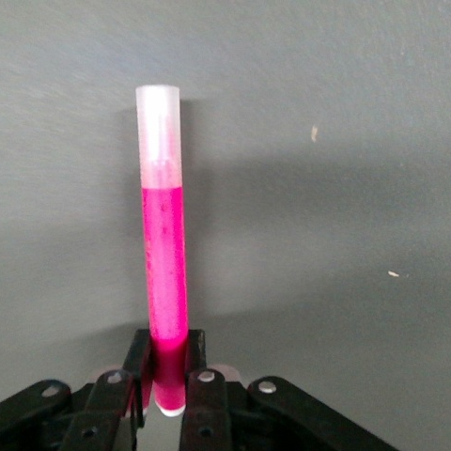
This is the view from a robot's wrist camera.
longest dimension the pale cap at 160,137
(A) 0.03 meters (B) 0.02 meters
A
teleop here, will the pale cap at 160,137 fit between the pads at 0.03 meters open?
(A) No (B) Yes
B
